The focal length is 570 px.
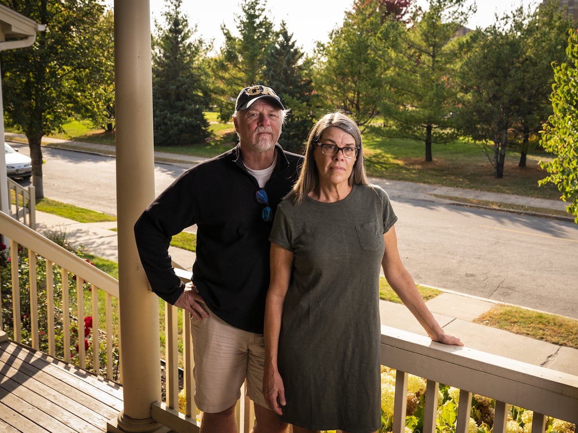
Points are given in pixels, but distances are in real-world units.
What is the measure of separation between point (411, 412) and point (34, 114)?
11339 millimetres

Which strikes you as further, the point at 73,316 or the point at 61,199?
the point at 61,199

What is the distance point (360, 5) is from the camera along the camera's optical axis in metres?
22.0

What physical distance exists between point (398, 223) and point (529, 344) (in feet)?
18.3

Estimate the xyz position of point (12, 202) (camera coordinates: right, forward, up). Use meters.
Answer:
(-5.98, 12.45, 0.31)

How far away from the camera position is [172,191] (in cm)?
207

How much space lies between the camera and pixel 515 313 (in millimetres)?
6546

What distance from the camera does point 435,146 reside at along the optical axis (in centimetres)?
2306

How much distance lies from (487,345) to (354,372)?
4385mm

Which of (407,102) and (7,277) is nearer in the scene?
(7,277)

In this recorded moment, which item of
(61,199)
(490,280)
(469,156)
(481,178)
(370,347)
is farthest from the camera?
(469,156)

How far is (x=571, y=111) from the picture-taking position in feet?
15.4

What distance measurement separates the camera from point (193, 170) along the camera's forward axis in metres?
2.08

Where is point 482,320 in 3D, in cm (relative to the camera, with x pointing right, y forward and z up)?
(215, 634, -116)

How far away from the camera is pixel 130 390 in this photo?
267 cm

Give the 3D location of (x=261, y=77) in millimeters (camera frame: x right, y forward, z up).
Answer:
(-1060, 22321, 5409)

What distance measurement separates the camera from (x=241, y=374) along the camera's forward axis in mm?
2158

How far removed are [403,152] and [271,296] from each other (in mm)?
20926

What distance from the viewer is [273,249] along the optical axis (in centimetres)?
185

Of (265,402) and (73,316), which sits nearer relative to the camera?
(265,402)

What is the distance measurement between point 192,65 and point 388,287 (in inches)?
754

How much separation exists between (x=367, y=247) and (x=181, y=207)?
71 centimetres

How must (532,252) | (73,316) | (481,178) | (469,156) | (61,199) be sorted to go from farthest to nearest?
(469,156) > (481,178) > (61,199) > (532,252) > (73,316)
